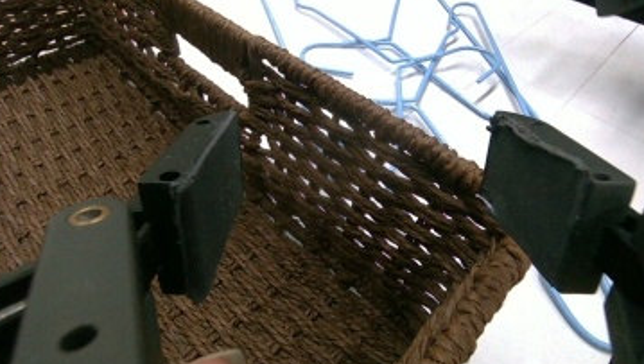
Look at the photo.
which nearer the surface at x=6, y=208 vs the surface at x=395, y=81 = surface at x=6, y=208
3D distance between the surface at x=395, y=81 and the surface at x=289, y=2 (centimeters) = 17.9
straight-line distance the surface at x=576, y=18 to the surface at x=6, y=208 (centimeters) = 61.4
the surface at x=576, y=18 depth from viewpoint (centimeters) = 47.9
